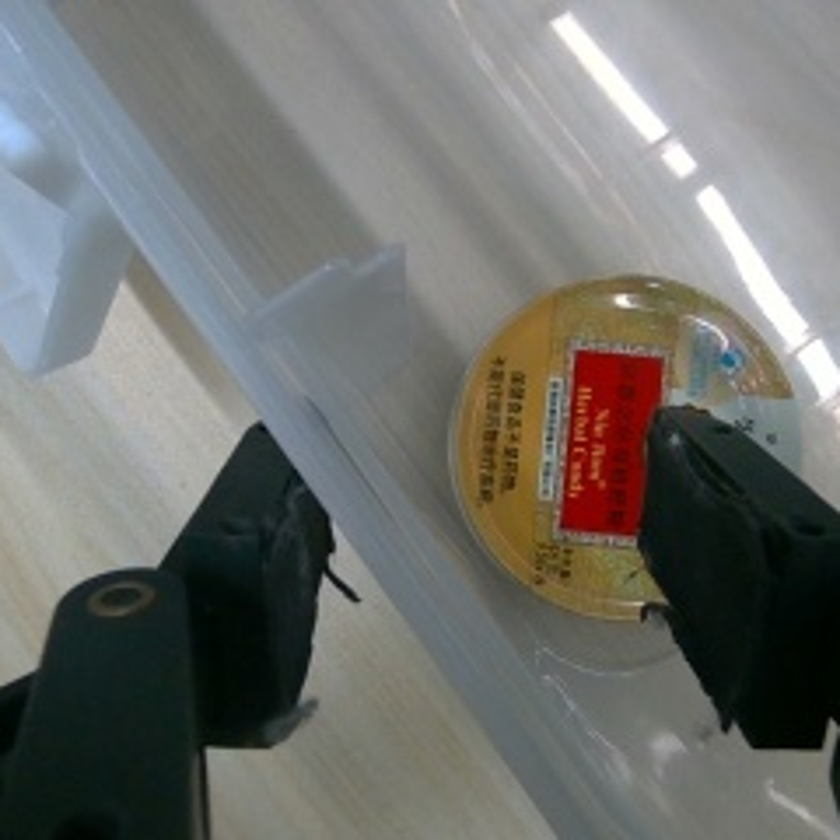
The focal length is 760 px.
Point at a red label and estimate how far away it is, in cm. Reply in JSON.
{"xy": [617, 376], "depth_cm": 15.3}
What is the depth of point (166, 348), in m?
0.18
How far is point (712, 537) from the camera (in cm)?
8.3
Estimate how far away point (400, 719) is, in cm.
17.5
